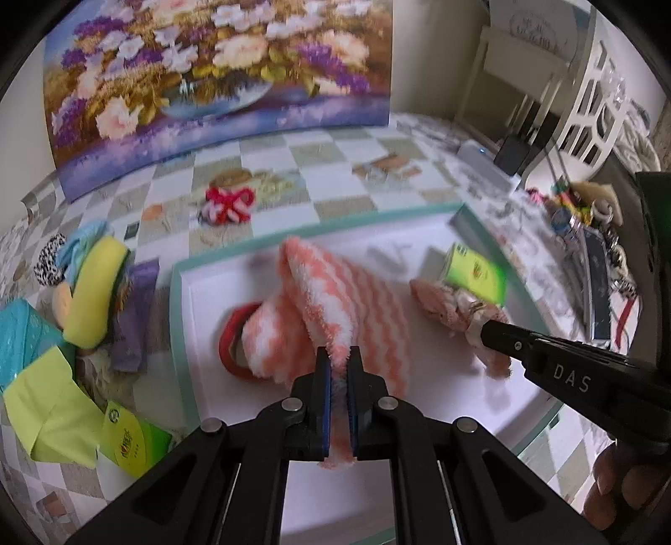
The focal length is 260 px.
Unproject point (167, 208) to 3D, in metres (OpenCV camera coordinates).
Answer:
(-0.194, -0.093, 0.242)

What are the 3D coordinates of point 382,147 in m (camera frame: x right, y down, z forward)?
(0.071, -0.207, 0.334)

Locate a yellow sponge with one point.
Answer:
(101,294)

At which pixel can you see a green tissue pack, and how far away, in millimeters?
[478, 273], 203 millimeters

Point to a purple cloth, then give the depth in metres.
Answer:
[134,310], 0.150 metres

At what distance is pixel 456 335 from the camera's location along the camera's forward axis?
0.20m

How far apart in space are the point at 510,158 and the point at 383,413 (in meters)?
0.41

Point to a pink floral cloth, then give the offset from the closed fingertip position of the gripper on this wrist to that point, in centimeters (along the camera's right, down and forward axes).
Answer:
[453,310], offset (8.7, -1.8, 4.3)

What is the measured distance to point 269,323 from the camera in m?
0.15

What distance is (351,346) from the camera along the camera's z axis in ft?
0.39

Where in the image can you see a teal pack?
[21, 340]

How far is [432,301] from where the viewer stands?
0.19 meters

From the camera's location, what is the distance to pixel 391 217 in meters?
0.23

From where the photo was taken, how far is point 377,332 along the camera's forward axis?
15.7 centimetres

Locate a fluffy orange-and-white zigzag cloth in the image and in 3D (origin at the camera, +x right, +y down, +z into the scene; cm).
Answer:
[336,302], at (0.1, 0.7, 13.3)

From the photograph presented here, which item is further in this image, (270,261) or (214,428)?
(270,261)

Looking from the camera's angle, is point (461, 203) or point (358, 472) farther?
point (461, 203)

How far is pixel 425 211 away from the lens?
240 mm

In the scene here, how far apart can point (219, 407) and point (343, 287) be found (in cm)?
11.9

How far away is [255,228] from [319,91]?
25.9cm

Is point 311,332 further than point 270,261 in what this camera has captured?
No

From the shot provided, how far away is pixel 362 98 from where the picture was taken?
33.4 centimetres

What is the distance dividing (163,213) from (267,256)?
0.503ft
